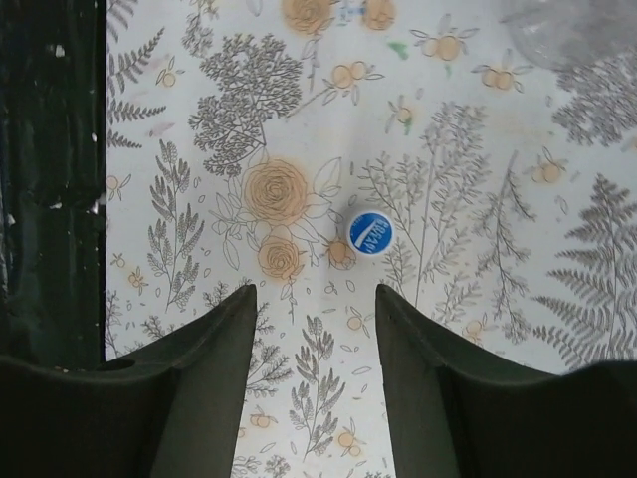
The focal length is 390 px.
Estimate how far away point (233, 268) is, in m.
0.252
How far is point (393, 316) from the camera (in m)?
0.111
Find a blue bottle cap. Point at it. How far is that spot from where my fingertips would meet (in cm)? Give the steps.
Where the fingertips would meet: pixel (315, 293), depth: about 14.9 cm
Blue bottle cap: pixel (370, 231), depth: about 22.7 cm
Ahead = object depth - fingertip depth = 22.7 - 14.9 = 7.8 cm
Right of the fingertips: about 3.1 cm
Down from the fingertips: about -2.6 cm
Distance = sqrt(ahead^2 + right^2 + down^2) = sqrt(7.8^2 + 3.1^2 + (-2.6)^2) = 8.8 cm
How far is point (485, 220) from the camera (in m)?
0.237
